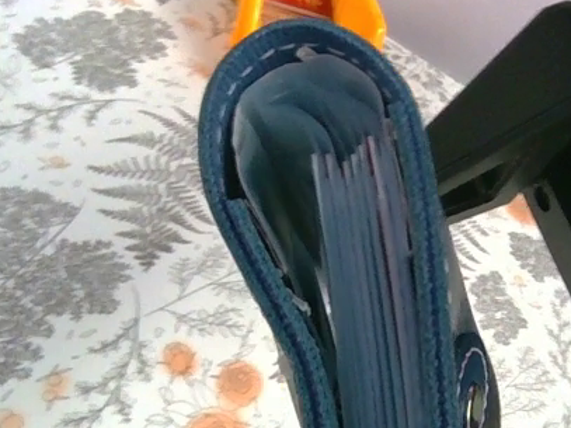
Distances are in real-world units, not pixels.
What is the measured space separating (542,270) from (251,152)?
1.734 feet

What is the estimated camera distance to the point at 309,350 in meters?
0.063

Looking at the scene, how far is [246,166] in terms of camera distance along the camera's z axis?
0.069 metres

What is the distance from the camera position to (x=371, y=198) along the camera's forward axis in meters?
0.063

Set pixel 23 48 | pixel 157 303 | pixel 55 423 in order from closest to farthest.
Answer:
1. pixel 55 423
2. pixel 157 303
3. pixel 23 48

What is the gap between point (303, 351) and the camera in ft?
0.206

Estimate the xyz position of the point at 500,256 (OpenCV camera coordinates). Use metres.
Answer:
(0.195, 0.038, 0.528)

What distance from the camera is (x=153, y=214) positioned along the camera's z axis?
0.435 metres

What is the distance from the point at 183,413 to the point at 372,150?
1.049ft

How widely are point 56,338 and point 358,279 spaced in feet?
1.093

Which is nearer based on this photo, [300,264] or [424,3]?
[300,264]

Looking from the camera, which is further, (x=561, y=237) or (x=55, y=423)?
(x=55, y=423)

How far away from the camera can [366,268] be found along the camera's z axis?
0.201 ft

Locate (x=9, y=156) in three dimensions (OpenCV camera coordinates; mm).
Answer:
(-176, -36, 428)

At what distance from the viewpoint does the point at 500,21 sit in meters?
0.706

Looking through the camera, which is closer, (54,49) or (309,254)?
(309,254)

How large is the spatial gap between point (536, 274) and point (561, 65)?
1.509 ft

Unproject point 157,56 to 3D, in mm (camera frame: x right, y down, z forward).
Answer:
(-103, -130, 539)

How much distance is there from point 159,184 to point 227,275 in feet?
0.280

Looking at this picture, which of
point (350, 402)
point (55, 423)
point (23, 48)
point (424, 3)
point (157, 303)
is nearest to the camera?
point (350, 402)

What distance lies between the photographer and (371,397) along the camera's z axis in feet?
0.193

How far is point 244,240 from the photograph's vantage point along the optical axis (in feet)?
0.217
